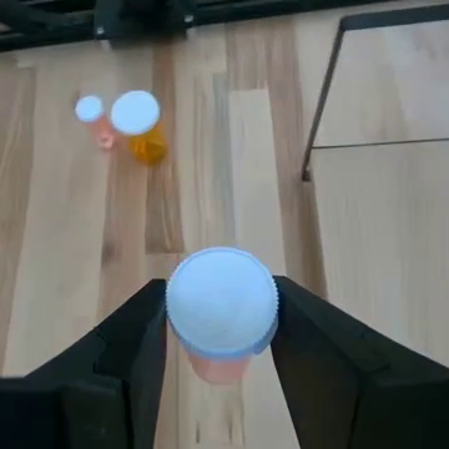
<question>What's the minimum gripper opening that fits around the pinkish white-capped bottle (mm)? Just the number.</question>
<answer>26</answer>
